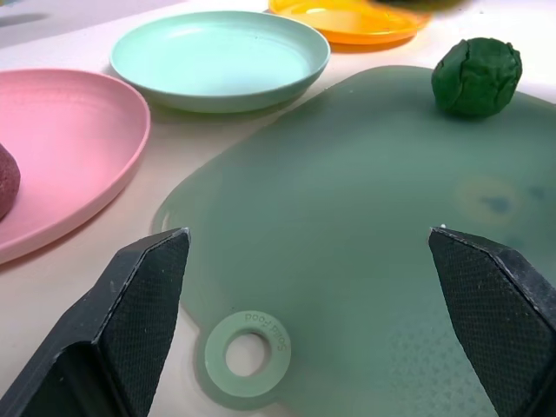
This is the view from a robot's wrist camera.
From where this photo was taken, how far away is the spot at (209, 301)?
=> Estimated at 15.4 cm.
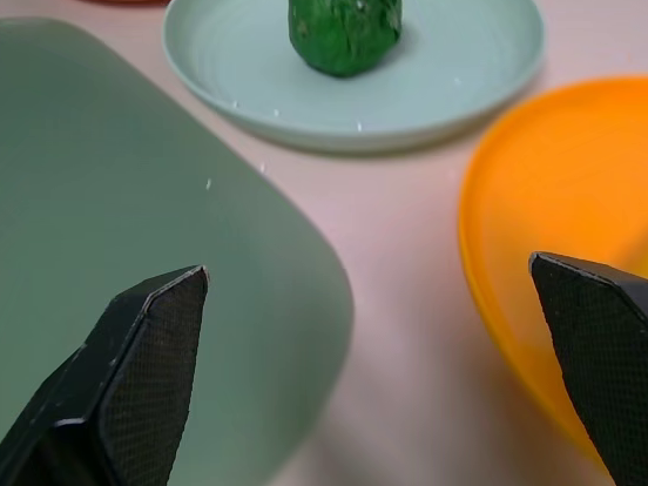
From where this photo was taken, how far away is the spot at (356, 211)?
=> Estimated at 19.5 cm.
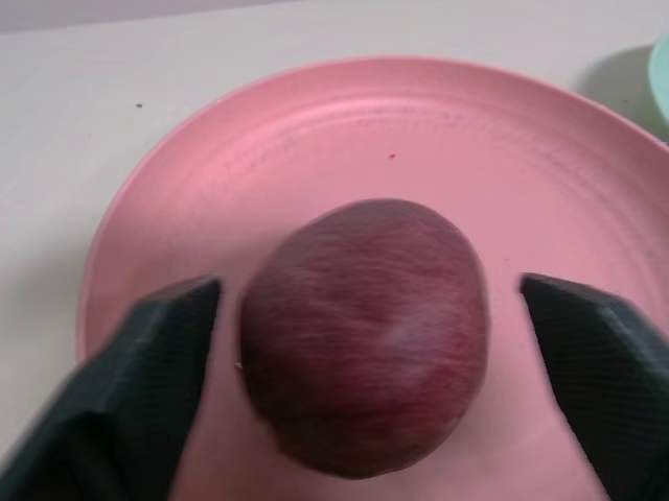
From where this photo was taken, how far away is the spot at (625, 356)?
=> Estimated at 6.3 cm.
